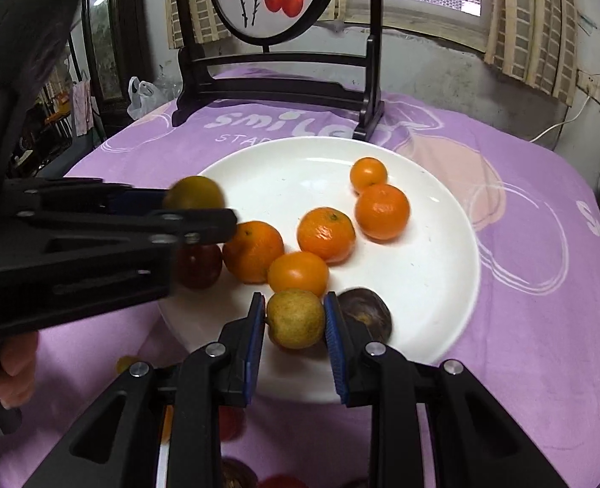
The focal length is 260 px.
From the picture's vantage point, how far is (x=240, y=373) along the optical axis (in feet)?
0.236

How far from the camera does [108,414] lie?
0.146 feet

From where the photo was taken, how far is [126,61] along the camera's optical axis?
89.4 centimetres

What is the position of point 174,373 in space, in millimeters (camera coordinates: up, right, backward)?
(-43, -41, -70)

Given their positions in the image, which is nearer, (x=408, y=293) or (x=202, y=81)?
(x=408, y=293)

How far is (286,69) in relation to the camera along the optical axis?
0.899m

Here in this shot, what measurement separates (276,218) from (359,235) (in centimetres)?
7.4

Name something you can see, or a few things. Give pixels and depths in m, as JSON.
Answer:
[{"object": "small yellow fruit", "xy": [295, 318], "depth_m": 0.104}, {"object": "red fruit", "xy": [199, 264], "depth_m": 0.161}, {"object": "plate", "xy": [439, 254], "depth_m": 0.192}, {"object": "dark purple fruit", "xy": [364, 311], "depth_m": 0.143}]

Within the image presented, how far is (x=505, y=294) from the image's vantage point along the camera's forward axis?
164mm

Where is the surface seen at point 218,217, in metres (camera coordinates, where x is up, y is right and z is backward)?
(0.013, -0.040, -0.123)

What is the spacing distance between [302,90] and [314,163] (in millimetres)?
171

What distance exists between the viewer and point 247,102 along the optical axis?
0.415m

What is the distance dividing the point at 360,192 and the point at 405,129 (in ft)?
0.606

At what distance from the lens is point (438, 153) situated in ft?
0.922

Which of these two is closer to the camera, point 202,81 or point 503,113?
point 202,81

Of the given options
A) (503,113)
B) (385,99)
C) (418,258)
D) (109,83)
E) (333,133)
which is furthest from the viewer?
(109,83)

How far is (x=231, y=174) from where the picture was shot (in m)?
0.251

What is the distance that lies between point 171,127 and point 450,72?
0.878 metres
